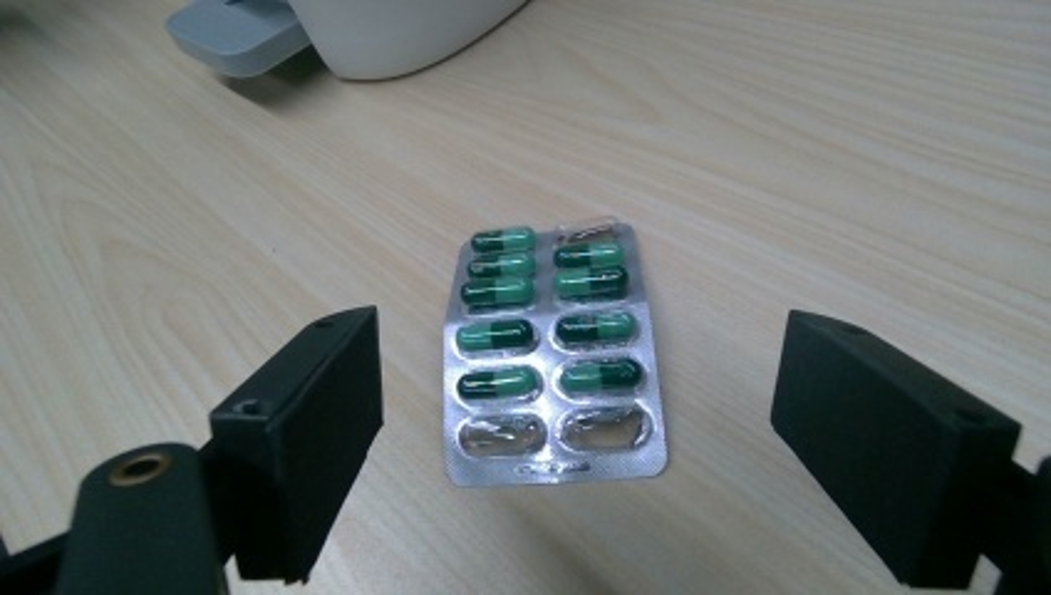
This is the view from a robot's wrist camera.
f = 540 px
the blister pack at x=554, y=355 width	0.06 metres
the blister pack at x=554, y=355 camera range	0.14 metres
